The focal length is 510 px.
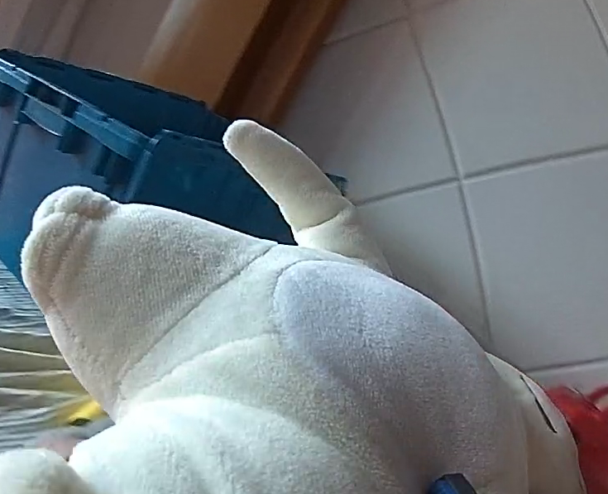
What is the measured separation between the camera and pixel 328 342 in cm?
12.5

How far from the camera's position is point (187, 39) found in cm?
121.4

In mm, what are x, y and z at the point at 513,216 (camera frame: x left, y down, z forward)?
(-444, -78, 1026)

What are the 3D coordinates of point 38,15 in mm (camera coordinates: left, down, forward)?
(874, -852, 1477)

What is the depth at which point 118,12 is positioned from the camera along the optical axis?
61.87 inches

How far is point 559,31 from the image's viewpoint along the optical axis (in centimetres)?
97.0

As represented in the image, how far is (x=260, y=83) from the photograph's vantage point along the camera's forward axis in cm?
117.6

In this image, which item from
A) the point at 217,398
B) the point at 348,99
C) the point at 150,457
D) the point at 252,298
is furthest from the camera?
the point at 348,99

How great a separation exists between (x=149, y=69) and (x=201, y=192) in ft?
2.698

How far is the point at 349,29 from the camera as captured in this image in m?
1.194

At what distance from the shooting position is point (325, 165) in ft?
4.001

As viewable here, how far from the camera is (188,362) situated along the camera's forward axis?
120mm

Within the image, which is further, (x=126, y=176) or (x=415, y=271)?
(x=415, y=271)

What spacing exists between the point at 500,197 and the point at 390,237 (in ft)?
0.879

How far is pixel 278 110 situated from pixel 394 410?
1.128m

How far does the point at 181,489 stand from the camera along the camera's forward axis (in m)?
0.083

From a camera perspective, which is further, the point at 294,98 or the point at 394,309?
the point at 294,98

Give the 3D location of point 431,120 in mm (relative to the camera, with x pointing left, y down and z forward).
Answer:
(-288, -291, 1109)

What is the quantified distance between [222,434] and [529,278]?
1035 millimetres

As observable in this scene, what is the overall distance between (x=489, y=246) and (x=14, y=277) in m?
0.907

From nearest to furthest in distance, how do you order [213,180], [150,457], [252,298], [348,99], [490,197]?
[150,457] → [252,298] → [213,180] → [490,197] → [348,99]

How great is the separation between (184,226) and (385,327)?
61mm

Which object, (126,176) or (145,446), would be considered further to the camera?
(126,176)
